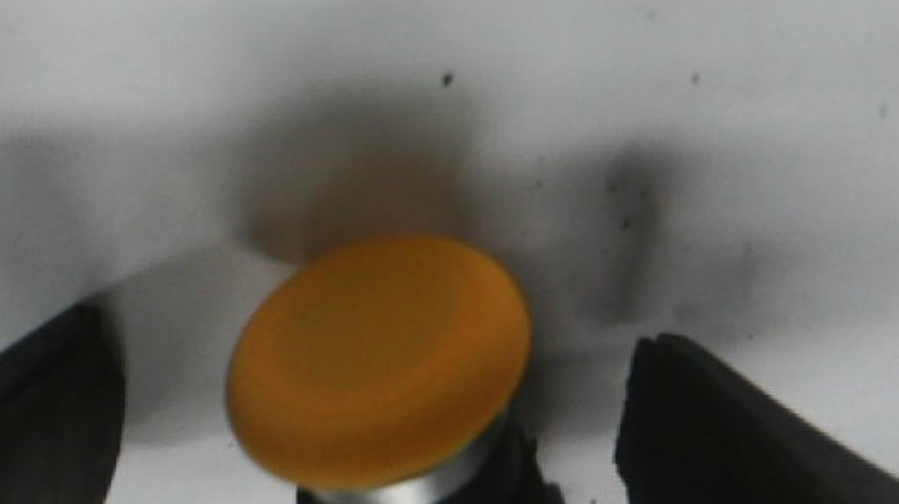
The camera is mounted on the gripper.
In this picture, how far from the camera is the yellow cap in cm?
9.8
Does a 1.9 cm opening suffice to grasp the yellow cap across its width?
No
